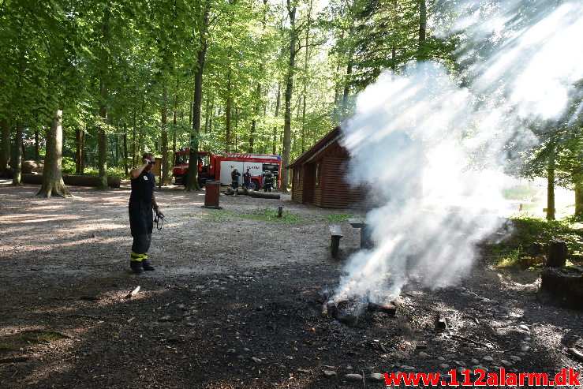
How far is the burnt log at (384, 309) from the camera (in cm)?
429.7
